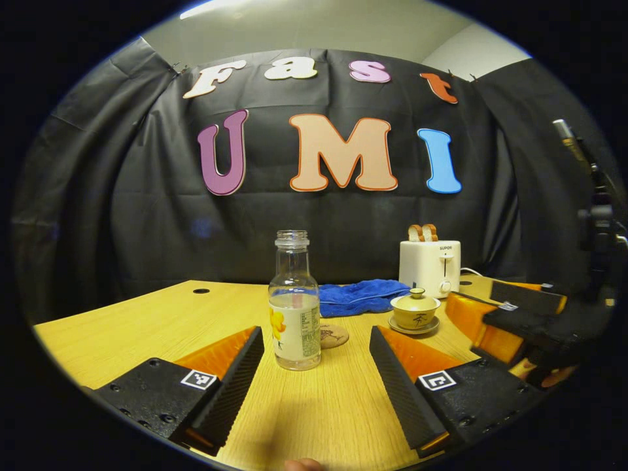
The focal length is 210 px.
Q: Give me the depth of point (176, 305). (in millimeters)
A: I'd estimate 460 millimeters.
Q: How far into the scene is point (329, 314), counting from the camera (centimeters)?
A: It's 43.5 centimeters away.
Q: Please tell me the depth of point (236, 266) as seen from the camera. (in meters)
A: The depth is 0.718 meters.
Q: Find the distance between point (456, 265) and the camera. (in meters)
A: The camera is 0.463 meters from point (456, 265).
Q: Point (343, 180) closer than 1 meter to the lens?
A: Yes
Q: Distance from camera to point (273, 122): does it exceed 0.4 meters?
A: Yes
